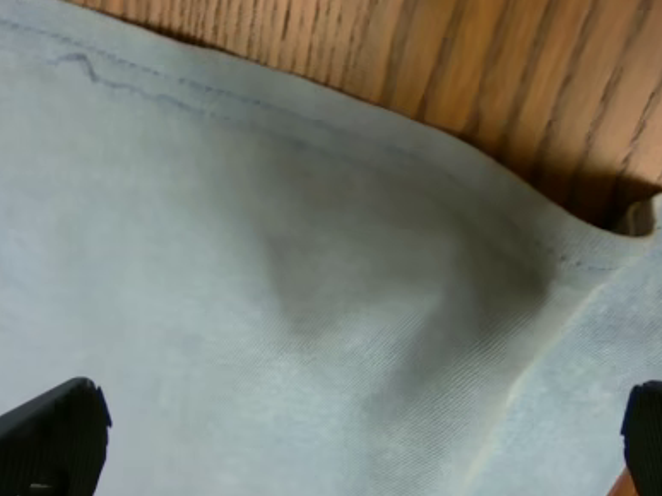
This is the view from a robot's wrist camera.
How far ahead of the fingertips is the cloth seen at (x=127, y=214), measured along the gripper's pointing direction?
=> 0.069 m
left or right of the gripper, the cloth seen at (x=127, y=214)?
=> left
